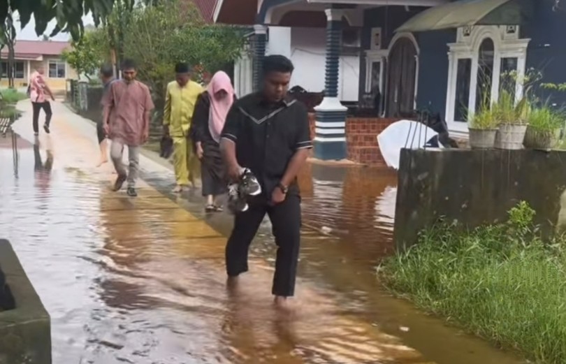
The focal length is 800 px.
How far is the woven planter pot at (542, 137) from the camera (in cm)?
655.9
